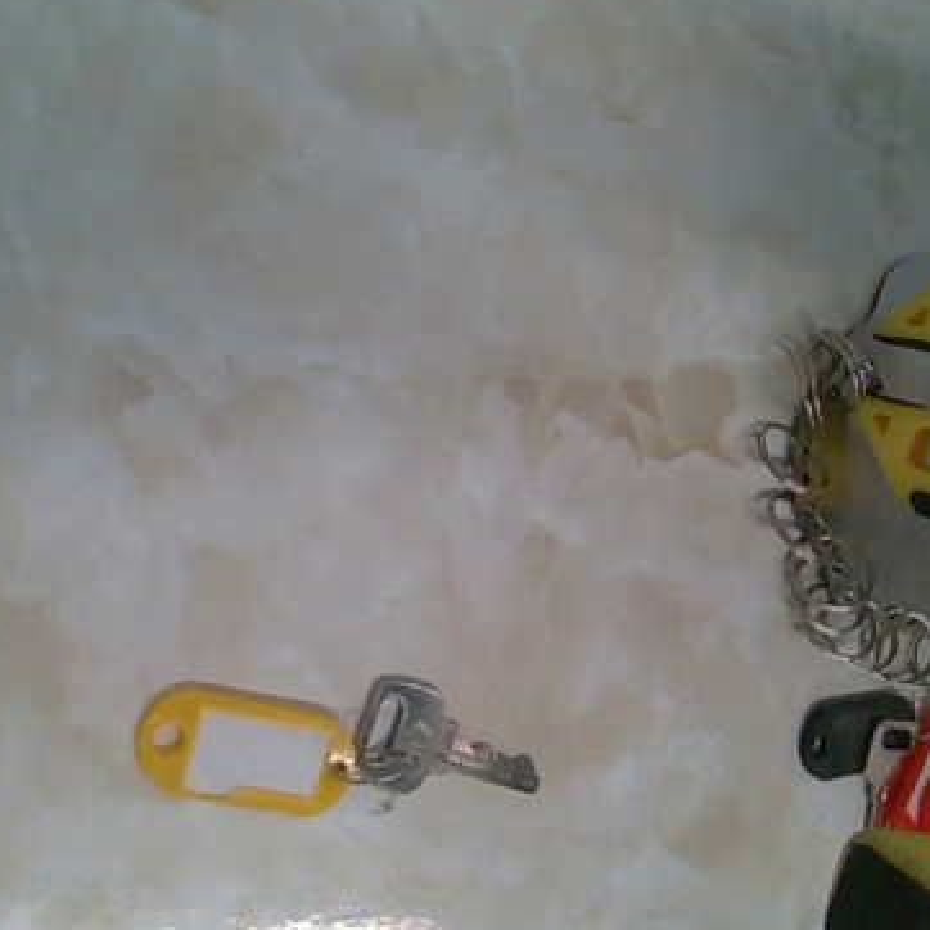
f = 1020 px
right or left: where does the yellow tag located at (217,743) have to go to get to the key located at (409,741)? Right
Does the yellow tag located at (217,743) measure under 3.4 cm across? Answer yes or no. Yes
